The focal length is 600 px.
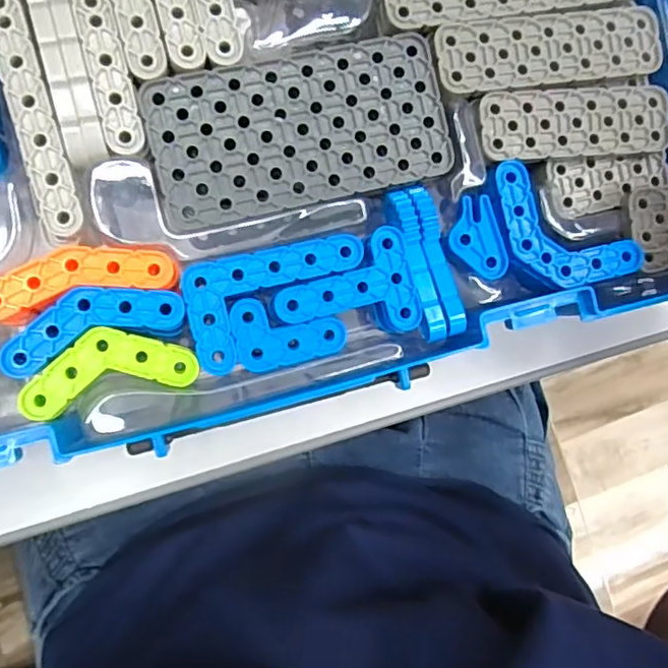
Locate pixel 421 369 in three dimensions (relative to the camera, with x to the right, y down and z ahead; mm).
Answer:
(36, 14, 242)

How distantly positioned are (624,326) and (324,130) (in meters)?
0.183

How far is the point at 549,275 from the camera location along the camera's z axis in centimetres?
22.0

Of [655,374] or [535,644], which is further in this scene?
[655,374]

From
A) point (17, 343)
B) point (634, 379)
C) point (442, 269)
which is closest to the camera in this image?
point (17, 343)

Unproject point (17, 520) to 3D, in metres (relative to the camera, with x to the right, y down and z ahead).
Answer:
(-0.135, 0.080, 0.260)

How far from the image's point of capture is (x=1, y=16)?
190mm

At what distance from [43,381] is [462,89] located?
17.4 centimetres

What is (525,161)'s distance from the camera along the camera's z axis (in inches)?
8.65

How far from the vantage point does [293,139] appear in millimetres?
206

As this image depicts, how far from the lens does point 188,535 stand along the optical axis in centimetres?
36.5

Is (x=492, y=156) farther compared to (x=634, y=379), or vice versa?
(x=634, y=379)

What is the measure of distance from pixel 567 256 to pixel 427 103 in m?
0.076

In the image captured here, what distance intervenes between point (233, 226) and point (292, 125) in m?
0.040

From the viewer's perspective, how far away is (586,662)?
20.4 centimetres

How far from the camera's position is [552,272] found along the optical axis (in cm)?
22.0

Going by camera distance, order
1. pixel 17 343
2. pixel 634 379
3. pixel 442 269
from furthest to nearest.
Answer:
pixel 634 379 → pixel 442 269 → pixel 17 343

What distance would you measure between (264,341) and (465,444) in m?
0.257

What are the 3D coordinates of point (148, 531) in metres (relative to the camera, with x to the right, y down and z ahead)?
(-0.120, 0.128, 0.393)

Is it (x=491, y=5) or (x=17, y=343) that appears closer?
(x=17, y=343)

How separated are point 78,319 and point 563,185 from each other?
0.595ft

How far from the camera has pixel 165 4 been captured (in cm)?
19.8

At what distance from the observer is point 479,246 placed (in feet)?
0.711
